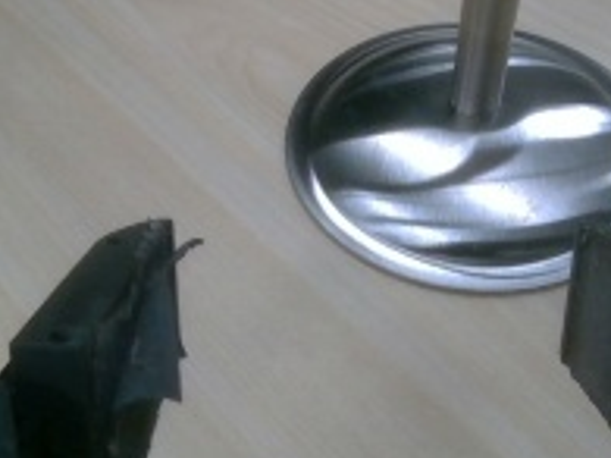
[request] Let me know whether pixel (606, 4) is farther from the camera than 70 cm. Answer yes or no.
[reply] no
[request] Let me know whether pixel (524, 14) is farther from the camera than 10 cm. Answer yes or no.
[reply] yes
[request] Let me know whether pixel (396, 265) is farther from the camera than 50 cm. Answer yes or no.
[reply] no
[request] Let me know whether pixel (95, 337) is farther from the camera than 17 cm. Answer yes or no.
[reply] no
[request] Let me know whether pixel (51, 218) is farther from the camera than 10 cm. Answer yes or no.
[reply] yes
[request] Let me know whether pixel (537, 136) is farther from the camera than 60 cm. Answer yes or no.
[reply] no
